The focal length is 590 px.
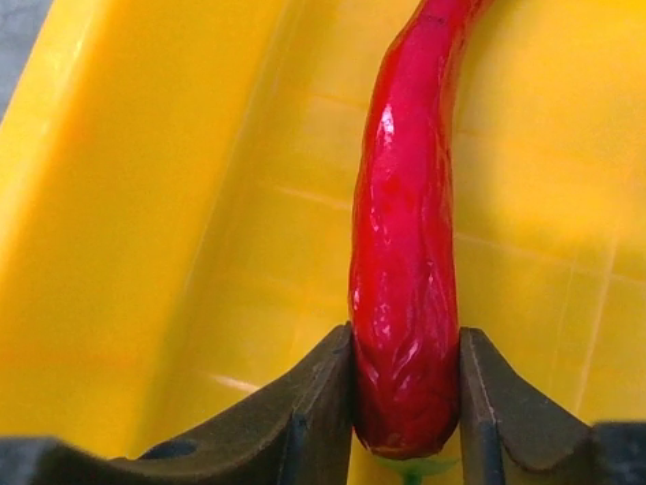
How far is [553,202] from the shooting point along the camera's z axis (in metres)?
0.153

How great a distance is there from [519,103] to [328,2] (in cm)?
6.4

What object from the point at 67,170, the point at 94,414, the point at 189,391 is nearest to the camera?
the point at 67,170

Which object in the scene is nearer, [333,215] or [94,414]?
[94,414]

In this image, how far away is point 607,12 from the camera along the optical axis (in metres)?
0.162

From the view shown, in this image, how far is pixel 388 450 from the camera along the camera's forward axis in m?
0.124

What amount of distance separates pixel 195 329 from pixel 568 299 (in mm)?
99

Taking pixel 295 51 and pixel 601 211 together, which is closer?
pixel 601 211

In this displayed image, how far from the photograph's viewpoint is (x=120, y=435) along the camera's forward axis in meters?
0.152

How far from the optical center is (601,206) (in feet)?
0.493

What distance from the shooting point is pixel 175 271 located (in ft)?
0.525

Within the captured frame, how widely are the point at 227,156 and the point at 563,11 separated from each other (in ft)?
0.342

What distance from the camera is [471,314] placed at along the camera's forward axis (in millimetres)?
151

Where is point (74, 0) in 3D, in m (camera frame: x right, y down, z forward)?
(-0.044, -0.044, 0.119)

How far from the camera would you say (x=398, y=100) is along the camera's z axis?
14.1cm

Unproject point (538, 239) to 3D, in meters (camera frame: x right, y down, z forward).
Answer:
(0.058, -0.001, 0.152)

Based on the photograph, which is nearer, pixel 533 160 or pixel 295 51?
pixel 533 160

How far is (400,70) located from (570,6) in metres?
0.062

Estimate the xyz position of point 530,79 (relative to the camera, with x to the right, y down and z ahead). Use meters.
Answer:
(0.059, -0.046, 0.162)

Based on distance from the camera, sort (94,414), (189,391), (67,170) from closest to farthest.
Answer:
(67,170), (94,414), (189,391)

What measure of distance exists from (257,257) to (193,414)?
44 millimetres

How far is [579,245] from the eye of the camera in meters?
0.149
